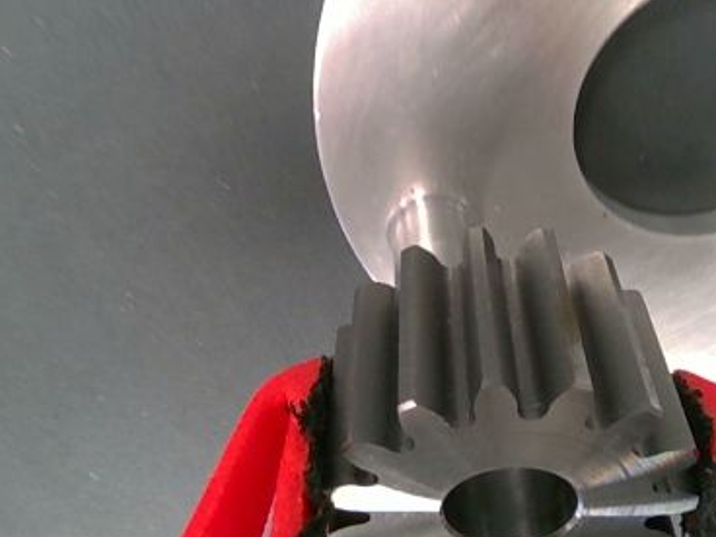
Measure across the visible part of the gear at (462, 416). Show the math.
Actual size: about 3.7 cm
Edges: (335, 416), (683, 416)
Size in pixels = 683 - 335 = 348 px
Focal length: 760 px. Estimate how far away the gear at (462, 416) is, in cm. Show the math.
Depth = focal length * actual size / size in pixels = 760 * 3.7 / 348 = 8.1 cm
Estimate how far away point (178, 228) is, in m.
0.139
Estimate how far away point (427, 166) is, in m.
0.128
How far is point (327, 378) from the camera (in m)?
0.087
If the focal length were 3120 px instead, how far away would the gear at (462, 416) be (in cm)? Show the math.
Depth = focal length * actual size / size in pixels = 3120 * 3.7 / 348 = 33.2 cm
